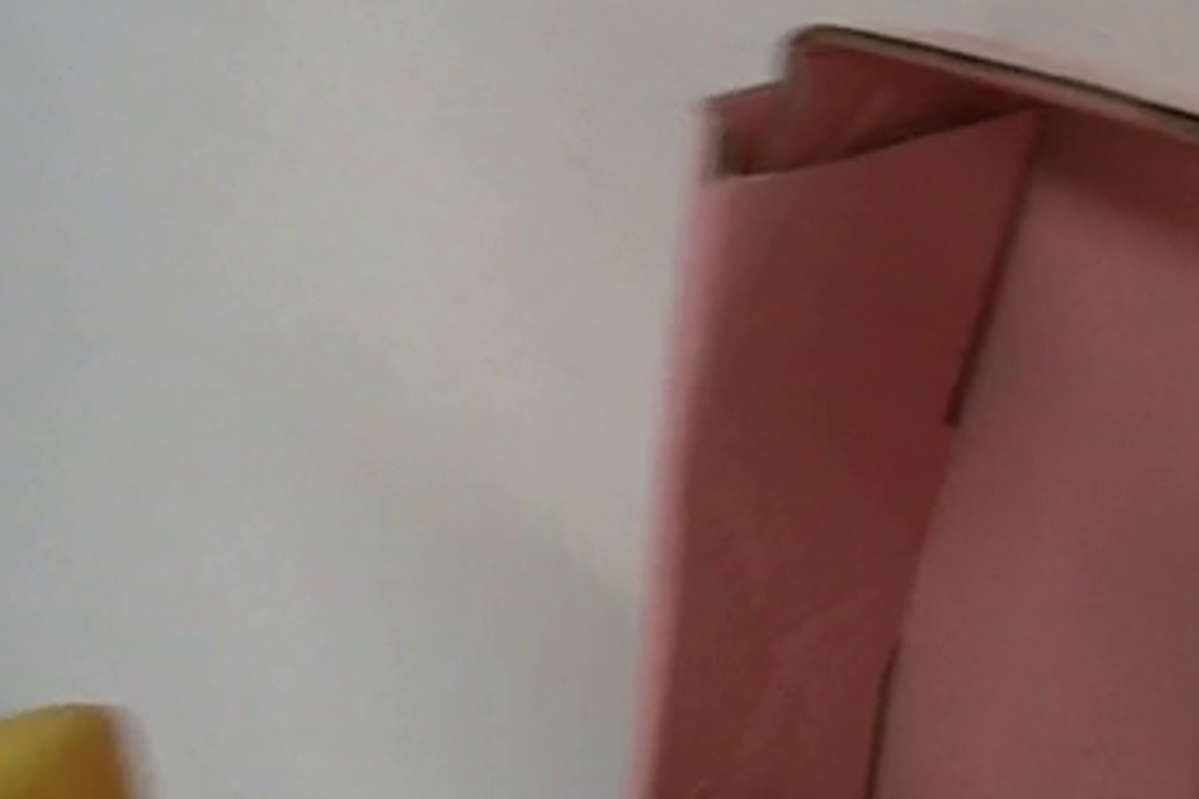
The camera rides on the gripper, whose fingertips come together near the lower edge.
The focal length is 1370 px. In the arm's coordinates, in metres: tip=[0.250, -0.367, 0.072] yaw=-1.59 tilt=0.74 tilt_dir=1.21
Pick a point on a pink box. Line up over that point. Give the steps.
Pink box: pixel (1106, 422)
Where the gripper would land: (1059, 534)
Offset right in the picture ≈ 0.004 m
Offset up in the picture ≈ 0.012 m
Picture right, in the arm's axes = (cos(yaw), sin(yaw)) = (cos(-1.59), sin(-1.59)) = (-0.019, -1.000)
Picture up, in the arm's axes = (-sin(yaw), cos(yaw)) = (1.000, -0.019)
Move = offset right · picture right + offset up · picture up = 0.004 · (-0.019, -1.000) + 0.012 · (1.000, -0.019) = (0.012, -0.004) m
Target = tip + move = (0.250, -0.367) + (0.012, -0.004) = (0.262, -0.371) m
Distance to move = √(0.012² + (-0.004)²) = 0.013 m
Lined up to begin with (within 0.02 m)? 0.013 < 0.02, so yes
